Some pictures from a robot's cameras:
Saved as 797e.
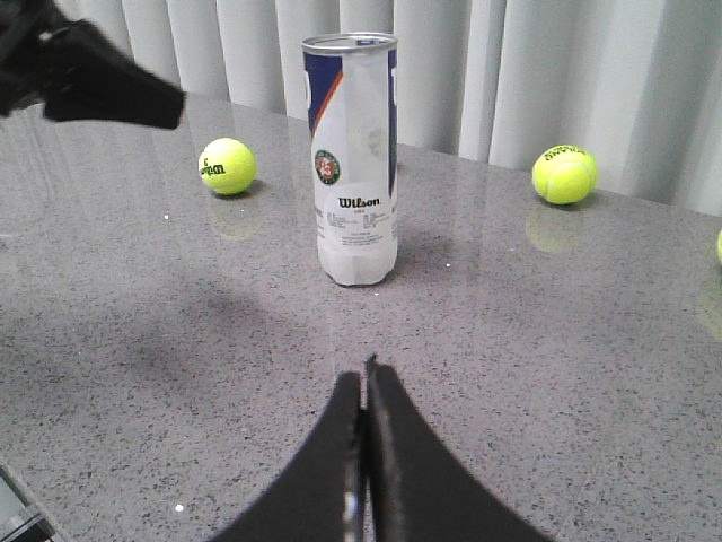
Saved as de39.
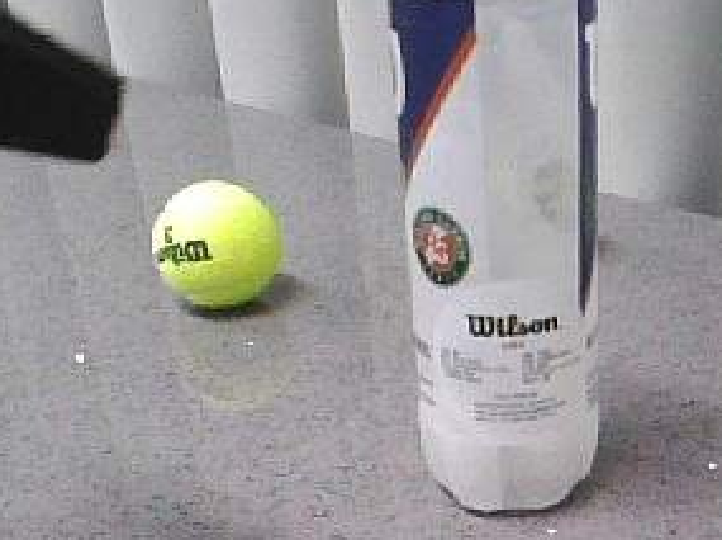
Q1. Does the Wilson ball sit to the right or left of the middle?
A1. left

